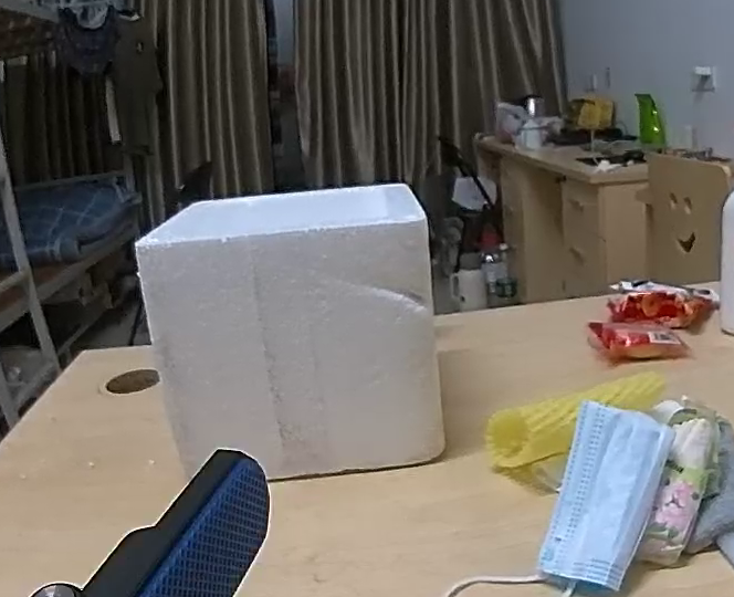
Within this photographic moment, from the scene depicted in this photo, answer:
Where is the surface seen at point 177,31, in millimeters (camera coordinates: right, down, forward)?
(-1146, -1450, 3564)

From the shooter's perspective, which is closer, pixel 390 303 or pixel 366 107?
pixel 390 303

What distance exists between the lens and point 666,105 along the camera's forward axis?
2.382 metres

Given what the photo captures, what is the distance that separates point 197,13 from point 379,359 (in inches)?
143.98

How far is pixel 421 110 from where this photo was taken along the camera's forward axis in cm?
368.7

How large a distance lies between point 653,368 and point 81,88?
3.883 meters

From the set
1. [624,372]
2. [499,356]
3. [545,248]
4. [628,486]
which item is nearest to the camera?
[628,486]

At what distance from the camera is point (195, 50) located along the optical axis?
11.817 feet

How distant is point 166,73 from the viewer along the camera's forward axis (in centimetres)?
361.4

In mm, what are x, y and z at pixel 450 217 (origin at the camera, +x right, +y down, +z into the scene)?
(419, -409, 3414)

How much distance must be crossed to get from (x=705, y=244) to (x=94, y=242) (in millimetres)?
2816

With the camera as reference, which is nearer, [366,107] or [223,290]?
[223,290]

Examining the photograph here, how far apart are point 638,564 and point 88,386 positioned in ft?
1.705

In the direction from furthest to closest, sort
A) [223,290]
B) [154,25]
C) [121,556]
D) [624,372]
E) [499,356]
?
[154,25] > [499,356] > [624,372] > [223,290] > [121,556]

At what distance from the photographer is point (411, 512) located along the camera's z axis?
1.266 feet

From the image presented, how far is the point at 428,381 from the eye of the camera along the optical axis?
0.423 m

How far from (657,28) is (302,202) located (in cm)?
239.5

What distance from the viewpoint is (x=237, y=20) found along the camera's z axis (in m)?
3.574

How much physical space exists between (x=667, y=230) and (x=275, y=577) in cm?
117.1

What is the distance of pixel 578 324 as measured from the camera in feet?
2.144

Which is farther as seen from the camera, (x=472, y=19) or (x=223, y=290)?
(x=472, y=19)

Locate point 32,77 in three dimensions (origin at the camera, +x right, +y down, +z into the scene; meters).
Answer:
(-2.102, -1.235, 3.621)

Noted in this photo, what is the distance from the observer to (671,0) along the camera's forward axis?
220.5cm
